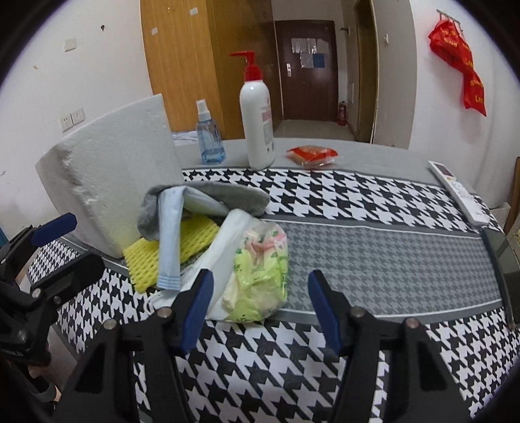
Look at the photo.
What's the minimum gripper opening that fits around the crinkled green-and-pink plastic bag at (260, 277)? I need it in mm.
The crinkled green-and-pink plastic bag at (260, 277): about 42 millimetres.
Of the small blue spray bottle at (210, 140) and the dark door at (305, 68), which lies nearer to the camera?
the small blue spray bottle
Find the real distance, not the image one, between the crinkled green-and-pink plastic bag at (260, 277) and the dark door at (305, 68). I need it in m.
It comes to 3.803 metres.
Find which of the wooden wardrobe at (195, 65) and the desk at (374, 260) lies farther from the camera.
The farther one is the wooden wardrobe.
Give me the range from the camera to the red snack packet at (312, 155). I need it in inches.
Estimated at 11.9 inches.
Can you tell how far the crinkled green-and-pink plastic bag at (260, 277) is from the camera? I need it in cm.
Roughly 13.7 centimetres.
